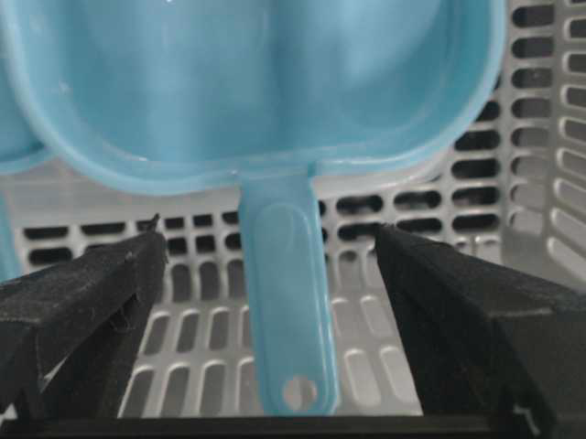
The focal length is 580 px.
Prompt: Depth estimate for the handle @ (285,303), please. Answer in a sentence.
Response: The handle @ (285,303) sits 0.174 meters from the camera.

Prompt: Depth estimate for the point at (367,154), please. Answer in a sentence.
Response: The point at (367,154) sits 0.177 meters from the camera.

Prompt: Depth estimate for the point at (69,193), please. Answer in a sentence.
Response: The point at (69,193) sits 0.210 meters from the camera.

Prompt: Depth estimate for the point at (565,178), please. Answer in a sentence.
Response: The point at (565,178) sits 0.253 meters from the camera.

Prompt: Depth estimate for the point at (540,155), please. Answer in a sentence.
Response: The point at (540,155) sits 0.267 meters from the camera.

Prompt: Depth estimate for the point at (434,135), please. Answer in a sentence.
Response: The point at (434,135) sits 0.165 meters from the camera.

